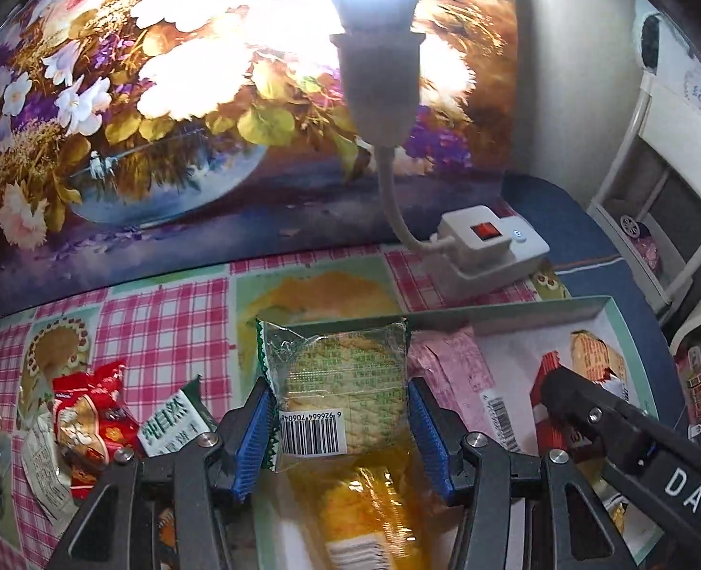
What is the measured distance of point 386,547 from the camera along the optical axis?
7.5cm

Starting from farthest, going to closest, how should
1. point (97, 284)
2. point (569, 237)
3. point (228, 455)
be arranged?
1. point (569, 237)
2. point (97, 284)
3. point (228, 455)

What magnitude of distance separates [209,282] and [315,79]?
0.166 m

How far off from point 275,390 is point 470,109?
0.747 feet

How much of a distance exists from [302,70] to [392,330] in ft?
0.545

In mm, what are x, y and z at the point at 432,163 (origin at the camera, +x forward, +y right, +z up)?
(207, 64, 94)

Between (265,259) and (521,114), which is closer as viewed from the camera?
(265,259)

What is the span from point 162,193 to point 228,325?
10.9cm

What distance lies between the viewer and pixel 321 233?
0.224 meters

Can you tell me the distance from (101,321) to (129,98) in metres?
0.175

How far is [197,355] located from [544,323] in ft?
0.840

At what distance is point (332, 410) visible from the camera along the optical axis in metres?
0.096

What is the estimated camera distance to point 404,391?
0.107 metres

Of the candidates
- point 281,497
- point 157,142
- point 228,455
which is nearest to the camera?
point 228,455

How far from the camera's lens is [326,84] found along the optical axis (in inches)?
6.24

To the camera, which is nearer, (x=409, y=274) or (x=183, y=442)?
(x=183, y=442)

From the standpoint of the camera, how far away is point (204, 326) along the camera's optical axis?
18.4cm

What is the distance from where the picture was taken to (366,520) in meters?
0.085

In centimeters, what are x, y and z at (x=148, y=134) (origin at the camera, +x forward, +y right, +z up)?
(14.4, -13.4, 10.6)

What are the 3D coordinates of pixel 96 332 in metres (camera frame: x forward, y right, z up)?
(0.170, -0.207, -0.034)

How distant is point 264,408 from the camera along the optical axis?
0.091m

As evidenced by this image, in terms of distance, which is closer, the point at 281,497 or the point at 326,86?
the point at 281,497

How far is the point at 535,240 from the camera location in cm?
22.1
